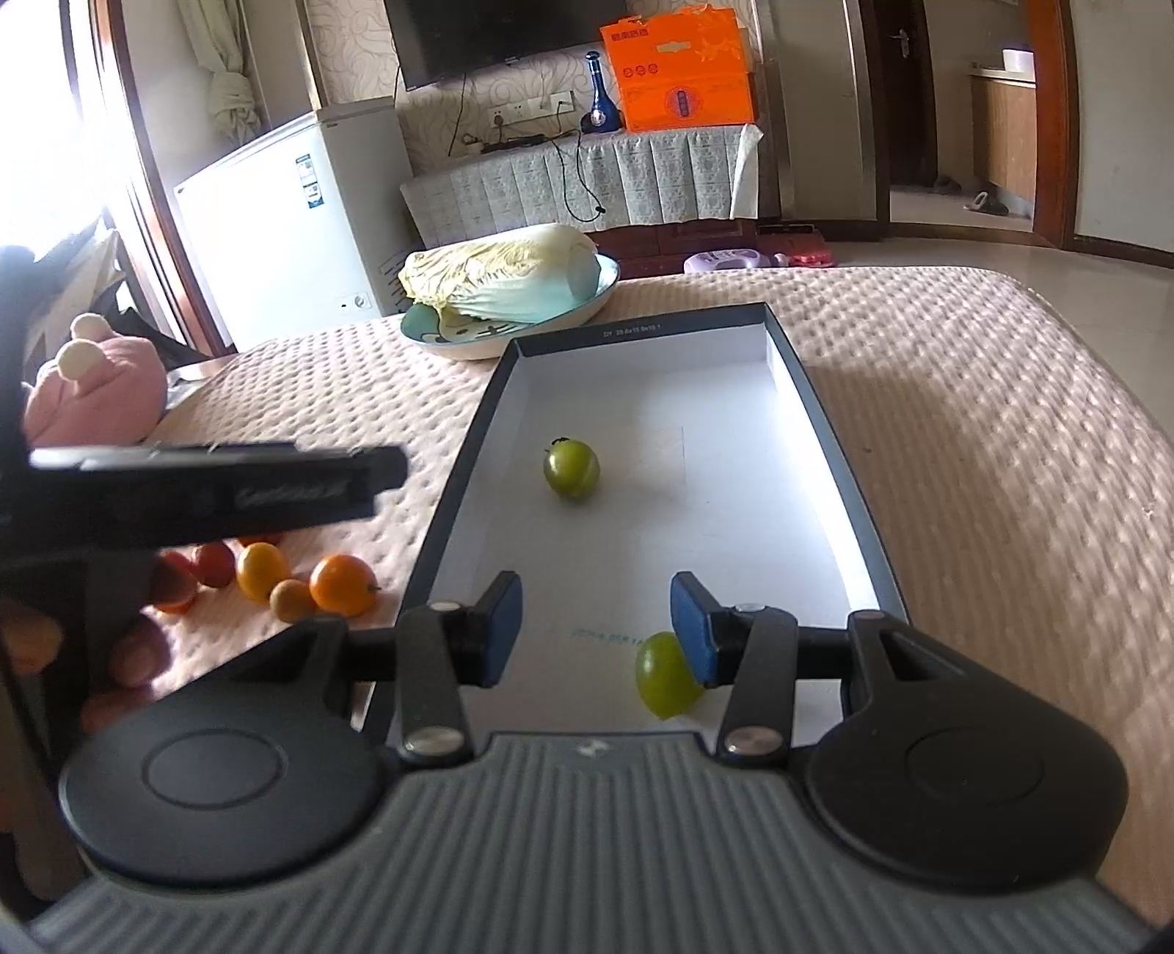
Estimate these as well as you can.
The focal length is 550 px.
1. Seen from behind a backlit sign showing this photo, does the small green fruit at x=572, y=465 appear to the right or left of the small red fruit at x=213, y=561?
Left.
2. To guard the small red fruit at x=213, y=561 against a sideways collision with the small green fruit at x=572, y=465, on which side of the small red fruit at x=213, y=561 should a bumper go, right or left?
Right.
